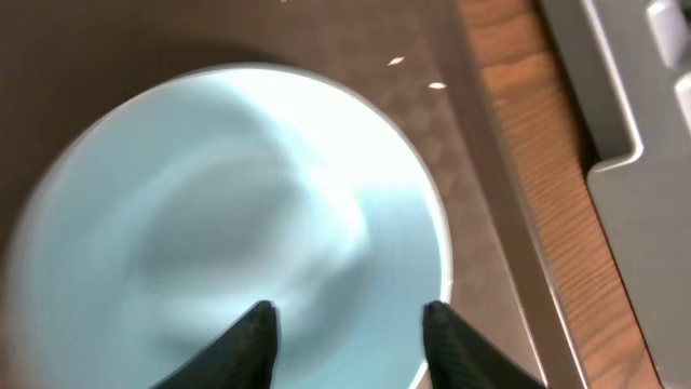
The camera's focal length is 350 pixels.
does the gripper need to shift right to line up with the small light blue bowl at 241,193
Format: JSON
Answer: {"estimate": false}
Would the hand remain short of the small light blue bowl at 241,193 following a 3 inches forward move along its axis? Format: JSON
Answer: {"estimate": false}
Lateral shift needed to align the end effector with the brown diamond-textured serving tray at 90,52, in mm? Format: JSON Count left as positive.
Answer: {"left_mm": 102}
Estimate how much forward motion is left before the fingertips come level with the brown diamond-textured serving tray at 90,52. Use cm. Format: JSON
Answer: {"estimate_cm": 7.7}
